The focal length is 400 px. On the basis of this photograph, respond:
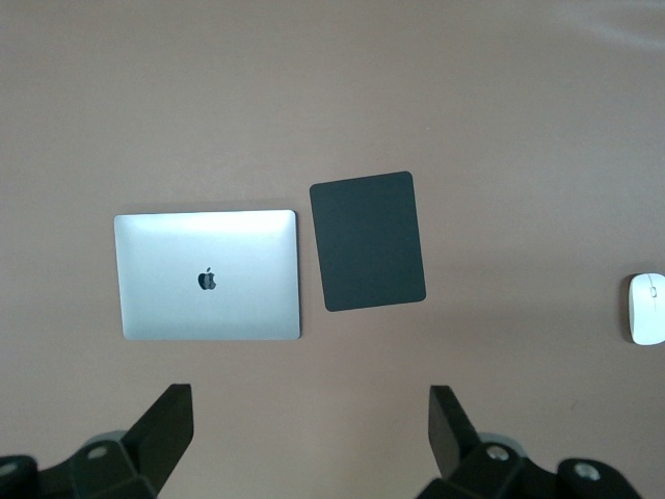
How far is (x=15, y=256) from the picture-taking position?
689 mm

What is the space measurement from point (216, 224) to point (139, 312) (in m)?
0.205

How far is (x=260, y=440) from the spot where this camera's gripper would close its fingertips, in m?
0.601

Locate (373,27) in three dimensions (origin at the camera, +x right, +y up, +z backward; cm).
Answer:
(5.8, 35.0, -61.8)

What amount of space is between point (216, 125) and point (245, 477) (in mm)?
603

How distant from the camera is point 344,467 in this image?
2.258ft

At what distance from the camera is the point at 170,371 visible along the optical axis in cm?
69.1

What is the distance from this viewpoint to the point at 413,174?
635mm

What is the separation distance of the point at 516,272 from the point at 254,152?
0.463 m

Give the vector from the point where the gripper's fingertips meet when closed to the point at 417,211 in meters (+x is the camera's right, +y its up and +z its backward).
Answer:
(0.139, 0.130, -0.475)

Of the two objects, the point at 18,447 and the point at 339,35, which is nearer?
the point at 339,35

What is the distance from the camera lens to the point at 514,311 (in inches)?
25.41

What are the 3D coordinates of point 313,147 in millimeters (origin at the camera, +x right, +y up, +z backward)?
(-36, 170, -640)

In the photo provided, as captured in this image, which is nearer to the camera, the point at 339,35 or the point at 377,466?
the point at 339,35

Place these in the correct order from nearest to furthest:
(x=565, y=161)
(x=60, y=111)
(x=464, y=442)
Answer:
(x=464, y=442)
(x=565, y=161)
(x=60, y=111)

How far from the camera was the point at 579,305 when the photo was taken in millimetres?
638

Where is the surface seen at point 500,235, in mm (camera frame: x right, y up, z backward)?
(260, 29, -636)

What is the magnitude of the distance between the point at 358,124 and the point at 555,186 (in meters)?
0.321

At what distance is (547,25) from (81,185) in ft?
2.570

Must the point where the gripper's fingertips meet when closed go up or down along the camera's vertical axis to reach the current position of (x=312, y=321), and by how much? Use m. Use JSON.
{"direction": "down", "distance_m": 0.050}

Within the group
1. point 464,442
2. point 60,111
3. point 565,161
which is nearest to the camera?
point 464,442

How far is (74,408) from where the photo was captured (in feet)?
2.325

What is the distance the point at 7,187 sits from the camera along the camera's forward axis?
67.8 cm

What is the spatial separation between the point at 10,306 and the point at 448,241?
0.758m

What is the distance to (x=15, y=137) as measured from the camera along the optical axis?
26.35 inches

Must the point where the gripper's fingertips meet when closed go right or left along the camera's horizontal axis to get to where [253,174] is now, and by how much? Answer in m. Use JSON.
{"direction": "left", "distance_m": 0.123}
